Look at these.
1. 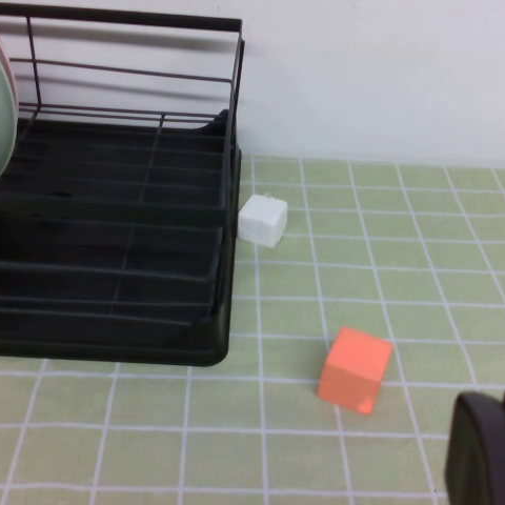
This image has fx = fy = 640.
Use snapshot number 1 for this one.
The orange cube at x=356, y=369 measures 3.7 cm across.
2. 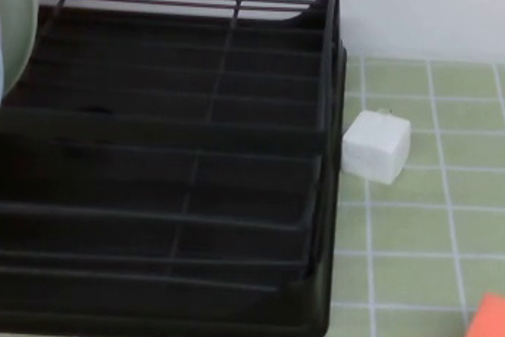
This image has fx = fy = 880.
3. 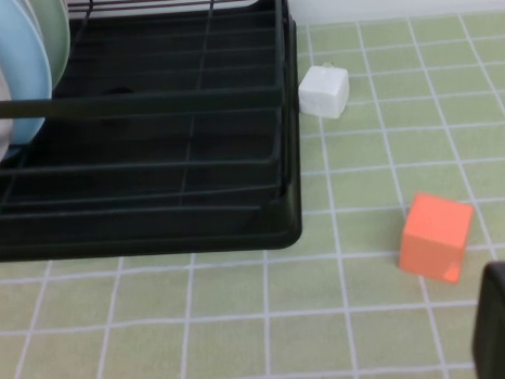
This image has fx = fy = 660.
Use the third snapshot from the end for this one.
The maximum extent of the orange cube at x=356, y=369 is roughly 5.4 cm.
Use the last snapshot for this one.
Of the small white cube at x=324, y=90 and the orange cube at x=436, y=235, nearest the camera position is the orange cube.
